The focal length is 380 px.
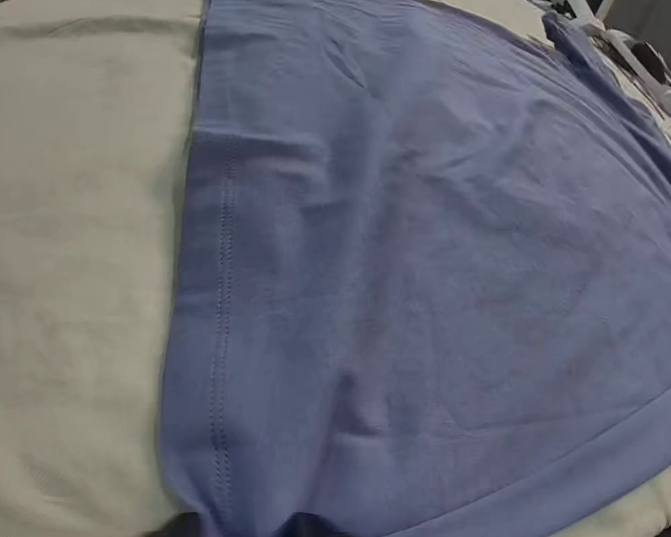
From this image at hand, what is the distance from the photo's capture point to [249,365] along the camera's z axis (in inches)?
4.95

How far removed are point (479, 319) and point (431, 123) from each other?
12.0 cm

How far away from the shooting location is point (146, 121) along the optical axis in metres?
0.174

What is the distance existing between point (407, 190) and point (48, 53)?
0.895ft

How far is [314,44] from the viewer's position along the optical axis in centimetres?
23.9

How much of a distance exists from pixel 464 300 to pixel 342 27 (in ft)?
0.723

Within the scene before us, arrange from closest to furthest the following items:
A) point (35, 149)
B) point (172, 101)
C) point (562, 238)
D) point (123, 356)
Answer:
1. point (123, 356)
2. point (35, 149)
3. point (172, 101)
4. point (562, 238)

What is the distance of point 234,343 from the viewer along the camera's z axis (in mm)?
128

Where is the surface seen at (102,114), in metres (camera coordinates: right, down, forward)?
(-0.117, -0.090, 0.172)

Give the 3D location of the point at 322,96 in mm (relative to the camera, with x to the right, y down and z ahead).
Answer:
(-3, -97, 207)

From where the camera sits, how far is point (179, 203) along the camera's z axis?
0.152m

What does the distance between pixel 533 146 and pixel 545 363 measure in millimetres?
157

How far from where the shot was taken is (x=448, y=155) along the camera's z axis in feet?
0.697

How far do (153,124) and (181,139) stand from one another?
0.019 metres

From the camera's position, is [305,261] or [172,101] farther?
[172,101]

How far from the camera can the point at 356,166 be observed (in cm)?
18.4

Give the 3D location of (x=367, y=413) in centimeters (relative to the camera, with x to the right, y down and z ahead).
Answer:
(1.4, 5.5, 14.0)

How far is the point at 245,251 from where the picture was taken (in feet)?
0.475

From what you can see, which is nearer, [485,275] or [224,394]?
[224,394]

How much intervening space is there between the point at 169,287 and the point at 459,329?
12.6cm

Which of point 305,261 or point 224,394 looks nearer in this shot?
point 224,394

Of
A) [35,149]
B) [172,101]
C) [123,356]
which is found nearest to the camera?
[123,356]

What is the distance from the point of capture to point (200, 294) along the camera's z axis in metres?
0.134
